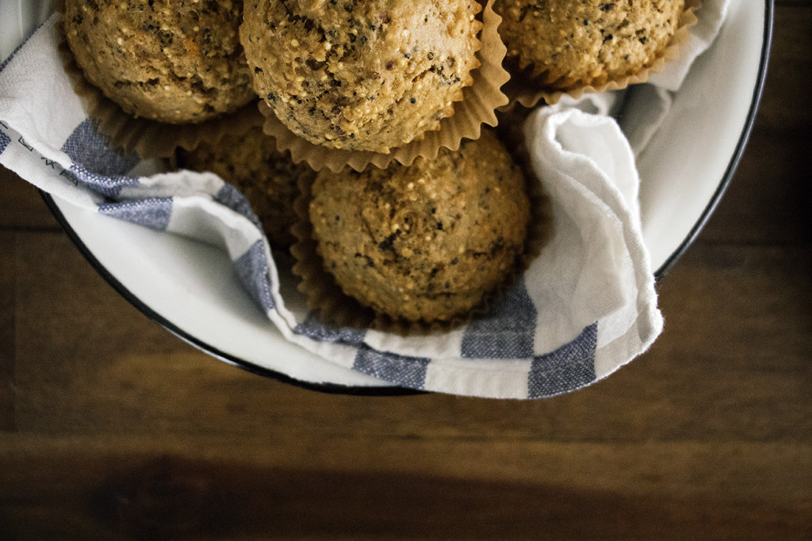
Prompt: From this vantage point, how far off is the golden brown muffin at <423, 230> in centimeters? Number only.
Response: 25.1

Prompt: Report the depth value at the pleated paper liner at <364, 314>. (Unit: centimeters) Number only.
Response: 27.6

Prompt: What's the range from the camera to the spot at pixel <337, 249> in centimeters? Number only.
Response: 26.0

